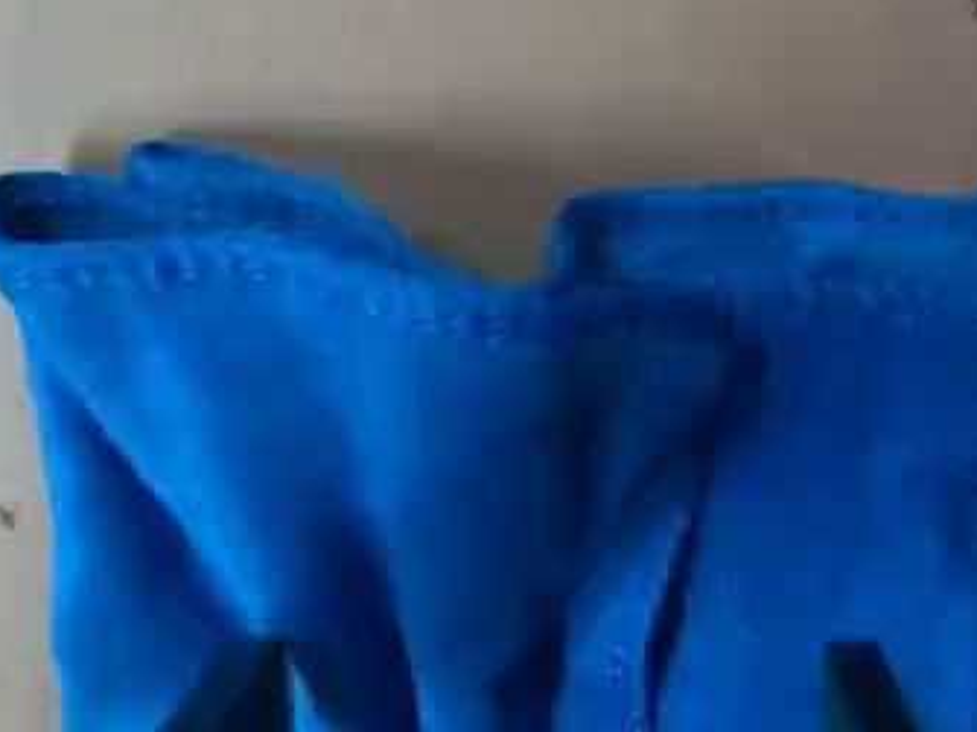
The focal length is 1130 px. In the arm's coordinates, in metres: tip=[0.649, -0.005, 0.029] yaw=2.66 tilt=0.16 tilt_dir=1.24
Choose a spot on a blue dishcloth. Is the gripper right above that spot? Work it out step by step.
Blue dishcloth: pixel (535, 529)
Where the gripper would land: (564, 643)
Error right in the image ~ -0.003 m
Error up in the image ~ 0.022 m
Image right, in the arm's axes = (cos(yaw), sin(yaw)) = (cos(2.66), sin(2.66)) = (-0.886, 0.463)
Image up, in the arm's axes = (-sin(yaw), cos(yaw)) = (-0.463, -0.886)
Move = error right * image right + error up * image up = -0.003 * (-0.886, 0.463) + 0.022 * (-0.463, -0.886) = (-0.008, -0.021) m
Goal = tip + move = (0.649, -0.005) + (-0.008, -0.021) = (0.641, -0.026) m
Length of the move = sqrt((-0.008)**2 + (-0.021)**2) = 0.022 m
Lined up (within 0.02 m)? 0.022 >= 0.02, so no
